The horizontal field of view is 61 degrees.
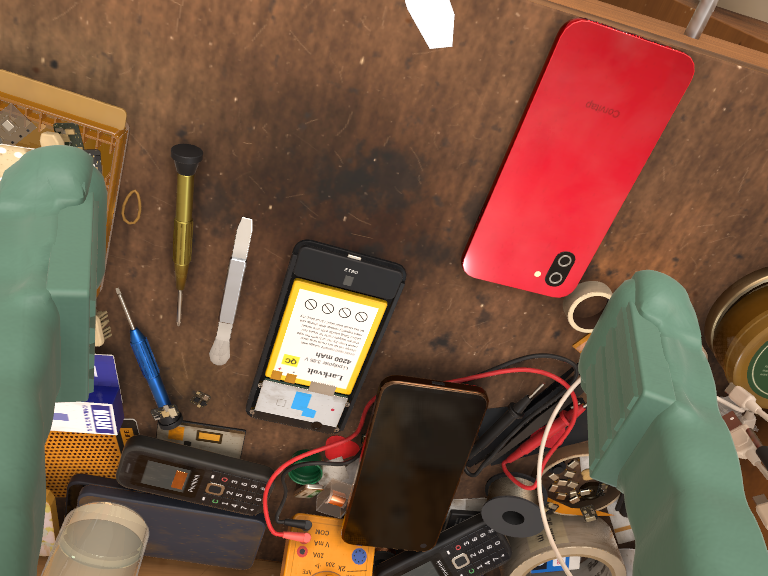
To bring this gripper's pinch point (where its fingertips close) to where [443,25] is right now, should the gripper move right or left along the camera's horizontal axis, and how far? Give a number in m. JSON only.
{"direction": "right", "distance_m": 0.034}

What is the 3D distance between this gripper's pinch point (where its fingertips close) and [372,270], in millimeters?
267

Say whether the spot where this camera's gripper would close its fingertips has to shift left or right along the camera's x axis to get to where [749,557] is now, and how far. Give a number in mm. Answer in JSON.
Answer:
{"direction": "right", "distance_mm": 50}

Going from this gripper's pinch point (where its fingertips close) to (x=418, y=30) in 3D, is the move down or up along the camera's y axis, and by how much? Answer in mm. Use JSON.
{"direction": "up", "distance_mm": 127}

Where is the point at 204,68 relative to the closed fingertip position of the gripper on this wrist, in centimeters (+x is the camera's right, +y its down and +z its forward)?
(-8.9, -11.0, 20.3)

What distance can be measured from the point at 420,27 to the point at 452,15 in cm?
1.7

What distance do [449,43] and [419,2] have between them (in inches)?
1.00

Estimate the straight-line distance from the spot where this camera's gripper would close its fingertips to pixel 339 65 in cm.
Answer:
23.4

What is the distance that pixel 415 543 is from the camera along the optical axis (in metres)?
0.52

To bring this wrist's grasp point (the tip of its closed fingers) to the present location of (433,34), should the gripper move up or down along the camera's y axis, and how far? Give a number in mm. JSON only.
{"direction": "up", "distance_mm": 125}

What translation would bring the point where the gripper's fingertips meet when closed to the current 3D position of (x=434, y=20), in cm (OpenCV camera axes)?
(2.9, -13.1, 19.4)

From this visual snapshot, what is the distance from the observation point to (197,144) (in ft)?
1.18

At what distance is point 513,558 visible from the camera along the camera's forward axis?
0.54 meters

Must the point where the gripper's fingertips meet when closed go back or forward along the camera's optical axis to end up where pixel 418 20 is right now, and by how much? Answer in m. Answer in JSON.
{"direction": "forward", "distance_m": 0.194}

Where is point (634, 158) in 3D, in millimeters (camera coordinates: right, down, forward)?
(140, -73, 368)

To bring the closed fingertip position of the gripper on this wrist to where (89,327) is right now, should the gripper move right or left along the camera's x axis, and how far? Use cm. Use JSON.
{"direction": "left", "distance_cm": 3.9}

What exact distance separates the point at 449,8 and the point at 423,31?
17 millimetres

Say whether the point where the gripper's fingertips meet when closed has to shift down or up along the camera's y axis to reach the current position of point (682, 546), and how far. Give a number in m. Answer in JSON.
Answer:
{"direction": "down", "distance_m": 0.037}

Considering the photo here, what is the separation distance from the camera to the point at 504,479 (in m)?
0.51

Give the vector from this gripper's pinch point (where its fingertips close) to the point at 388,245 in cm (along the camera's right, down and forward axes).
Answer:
(0.6, -2.2, 26.5)
